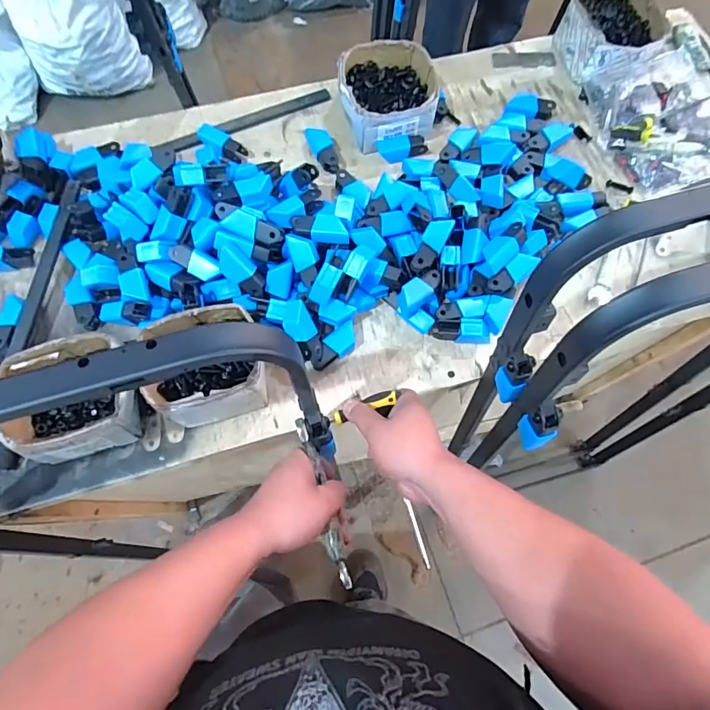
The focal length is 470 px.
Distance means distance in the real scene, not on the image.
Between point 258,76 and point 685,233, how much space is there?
1910 millimetres

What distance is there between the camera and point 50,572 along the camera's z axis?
132.0 centimetres

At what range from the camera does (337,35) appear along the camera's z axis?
7.342ft

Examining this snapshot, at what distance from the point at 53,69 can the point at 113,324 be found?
1.686 metres

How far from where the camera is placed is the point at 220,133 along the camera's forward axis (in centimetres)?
80.3

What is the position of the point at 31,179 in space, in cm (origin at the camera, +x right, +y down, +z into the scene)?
(-52.7, -28.5, 75.9)

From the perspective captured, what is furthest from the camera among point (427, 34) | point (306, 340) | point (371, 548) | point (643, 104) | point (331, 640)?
point (427, 34)

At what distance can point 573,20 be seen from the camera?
35.57 inches

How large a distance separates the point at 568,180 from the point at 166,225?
2.147 ft

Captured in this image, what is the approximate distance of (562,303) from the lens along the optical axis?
0.737m

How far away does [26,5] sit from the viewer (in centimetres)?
167.3

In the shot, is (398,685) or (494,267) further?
(494,267)

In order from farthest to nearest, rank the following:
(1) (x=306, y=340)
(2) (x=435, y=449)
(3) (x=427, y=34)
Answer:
(3) (x=427, y=34) > (1) (x=306, y=340) > (2) (x=435, y=449)

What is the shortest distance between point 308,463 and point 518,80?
0.877m

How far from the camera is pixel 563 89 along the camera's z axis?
3.012 ft

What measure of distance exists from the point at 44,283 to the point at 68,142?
0.963 feet

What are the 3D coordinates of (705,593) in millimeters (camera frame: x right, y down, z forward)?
(1101, 750, 1465)

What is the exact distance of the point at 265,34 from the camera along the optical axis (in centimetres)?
220.5

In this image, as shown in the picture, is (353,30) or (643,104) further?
(353,30)

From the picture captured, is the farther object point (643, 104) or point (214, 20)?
point (214, 20)

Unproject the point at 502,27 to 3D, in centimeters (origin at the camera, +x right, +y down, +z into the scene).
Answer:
(51.7, -114.8, 163.2)

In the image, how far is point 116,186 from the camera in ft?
2.364

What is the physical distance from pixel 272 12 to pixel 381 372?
7.712 ft
